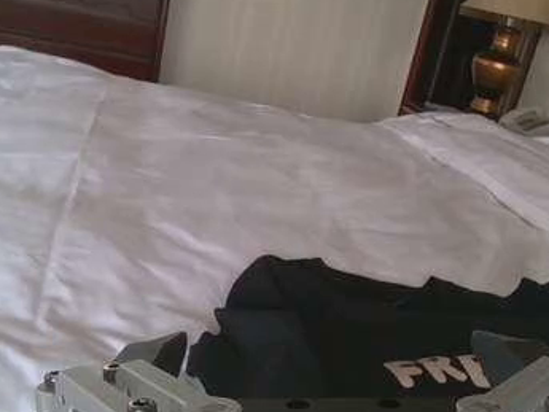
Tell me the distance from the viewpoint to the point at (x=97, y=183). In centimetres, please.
Estimated at 87.1 centimeters.
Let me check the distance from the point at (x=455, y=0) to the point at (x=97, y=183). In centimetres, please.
Close to 334.6 centimeters.
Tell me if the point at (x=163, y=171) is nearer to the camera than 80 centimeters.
No.
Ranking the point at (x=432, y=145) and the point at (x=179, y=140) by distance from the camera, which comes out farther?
The more distant is the point at (x=432, y=145).
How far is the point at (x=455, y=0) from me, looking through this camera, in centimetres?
Approximately 369.9 centimeters.
